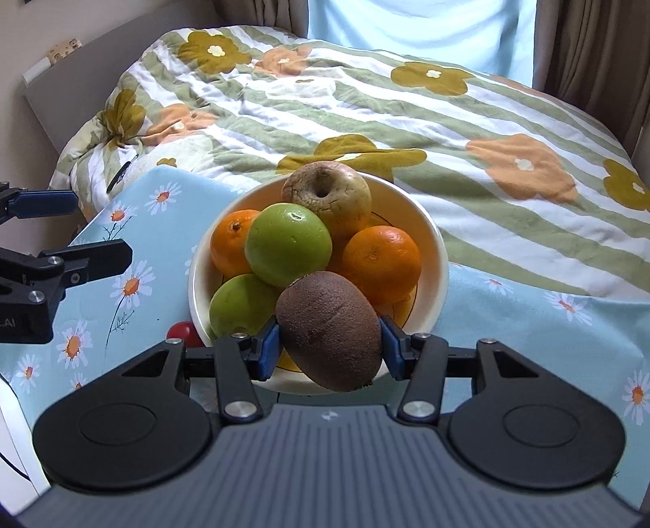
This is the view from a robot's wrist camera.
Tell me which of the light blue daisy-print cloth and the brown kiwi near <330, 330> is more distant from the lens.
The light blue daisy-print cloth.
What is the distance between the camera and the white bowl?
26.0 centimetres.
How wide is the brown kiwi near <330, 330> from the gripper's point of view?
4.1 centimetres.
